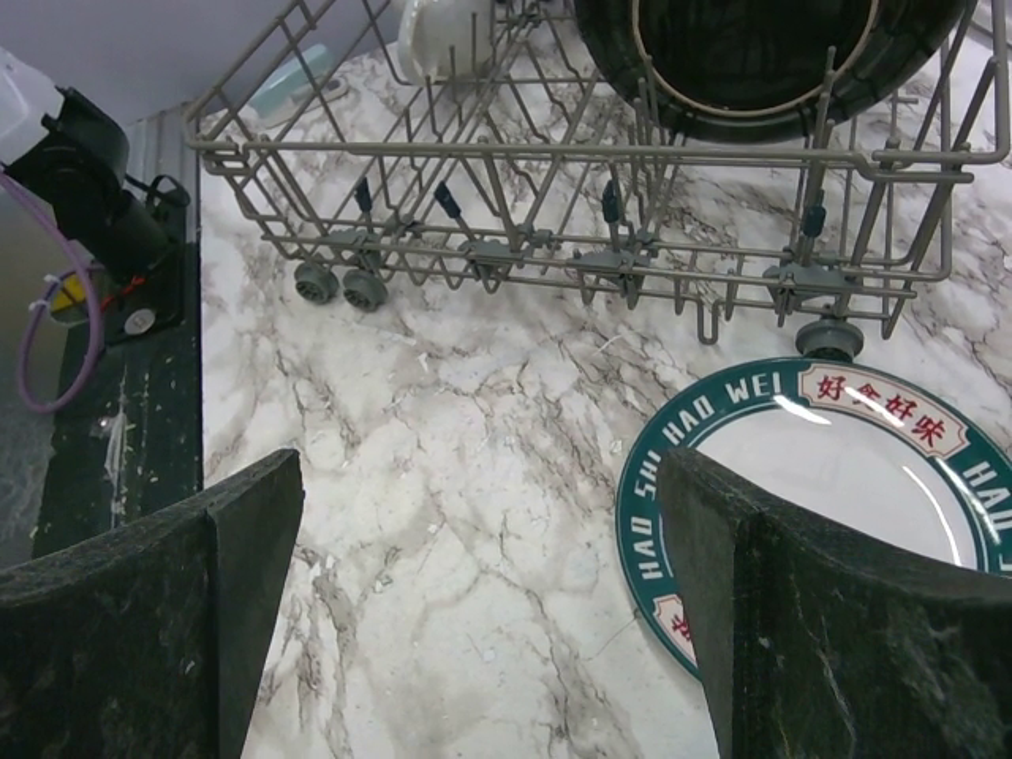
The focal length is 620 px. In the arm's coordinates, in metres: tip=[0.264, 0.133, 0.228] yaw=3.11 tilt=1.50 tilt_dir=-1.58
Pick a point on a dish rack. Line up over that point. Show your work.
Dish rack: pixel (514, 173)
Where the gripper would land: (575, 654)
Error right in the image ≈ -0.024 m
Error up in the image ≈ 0.395 m
Image right, in the arm's axes = (cos(yaw), sin(yaw)) = (cos(3.11), sin(3.11)) = (-1.000, 0.032)
Image up, in the arm's axes = (-sin(yaw), cos(yaw)) = (-0.032, -1.000)
Move = error right × image right + error up × image up = -0.024 × (-1.000, 0.032) + 0.395 × (-0.032, -1.000) = (0.011, -0.396) m
Target = tip + move = (0.264, 0.133) + (0.011, -0.396) = (0.275, -0.263) m
Length of the move = √(0.011² + (-0.396)²) = 0.396 m
Lined up already (within 0.02 m)? 0.396 ≥ 0.02, so no
